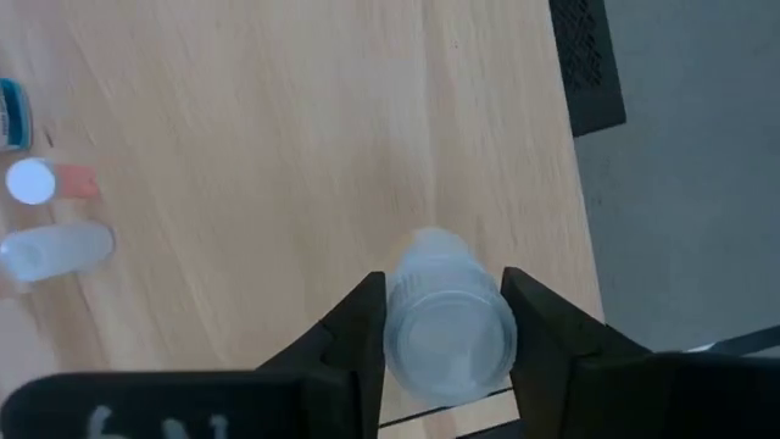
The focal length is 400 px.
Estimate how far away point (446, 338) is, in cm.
8.3
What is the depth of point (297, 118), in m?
0.16
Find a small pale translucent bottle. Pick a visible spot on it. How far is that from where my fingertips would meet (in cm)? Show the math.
Where the fingertips would meet: pixel (432, 289), depth: about 10.9 cm
Small pale translucent bottle: pixel (447, 329), depth: about 8.3 cm
Ahead = object depth - fingertip depth = 8.3 - 10.9 = -2.6 cm
Right of the fingertips: about 0.1 cm
Down from the fingertips: about 0.4 cm
Total distance = sqrt(ahead^2 + right^2 + down^2) = sqrt((-2.6)^2 + 0.1^2 + 0.4^2) = 2.6 cm
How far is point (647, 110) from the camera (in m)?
1.13
